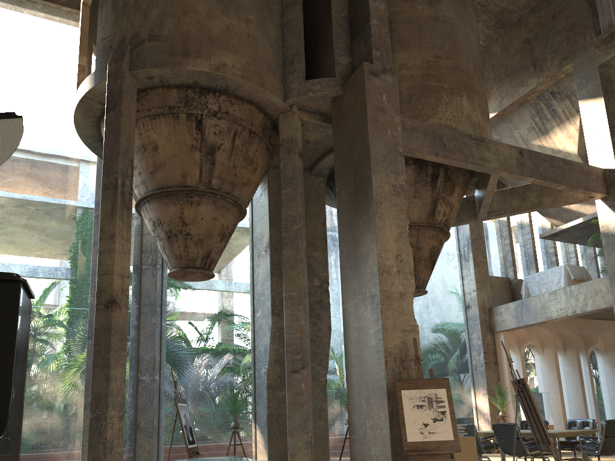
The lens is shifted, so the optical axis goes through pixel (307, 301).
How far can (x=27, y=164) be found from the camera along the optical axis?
42901 millimetres

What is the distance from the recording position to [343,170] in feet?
28.2

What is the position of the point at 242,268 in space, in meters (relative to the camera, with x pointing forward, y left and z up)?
(26.03, 3.21, 1.67)

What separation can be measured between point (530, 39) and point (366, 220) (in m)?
9.86

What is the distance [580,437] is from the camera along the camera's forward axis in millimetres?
8910

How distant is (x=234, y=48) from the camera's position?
329 inches

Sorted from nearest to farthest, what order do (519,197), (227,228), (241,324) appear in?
1. (227,228)
2. (519,197)
3. (241,324)

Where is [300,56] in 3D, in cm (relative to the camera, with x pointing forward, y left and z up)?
(898, 12, 417)

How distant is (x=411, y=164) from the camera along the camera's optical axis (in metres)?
10.5

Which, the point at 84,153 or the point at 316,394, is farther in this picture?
the point at 84,153

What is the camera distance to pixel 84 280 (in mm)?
43020

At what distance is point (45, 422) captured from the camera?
36074 millimetres

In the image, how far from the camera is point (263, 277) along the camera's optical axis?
11.0 meters

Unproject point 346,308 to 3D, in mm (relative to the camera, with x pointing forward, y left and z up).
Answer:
(8211, -612, -100)

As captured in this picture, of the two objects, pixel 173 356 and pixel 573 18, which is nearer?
pixel 573 18

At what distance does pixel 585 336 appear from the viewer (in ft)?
55.1

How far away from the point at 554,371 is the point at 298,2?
12215 mm

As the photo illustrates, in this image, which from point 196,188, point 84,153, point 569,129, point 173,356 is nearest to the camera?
point 196,188

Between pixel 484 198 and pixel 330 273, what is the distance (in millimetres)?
38512

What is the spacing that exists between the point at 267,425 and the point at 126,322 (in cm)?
405

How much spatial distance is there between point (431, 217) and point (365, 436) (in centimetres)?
524

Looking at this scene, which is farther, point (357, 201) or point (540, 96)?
point (540, 96)

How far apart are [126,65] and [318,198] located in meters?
4.83
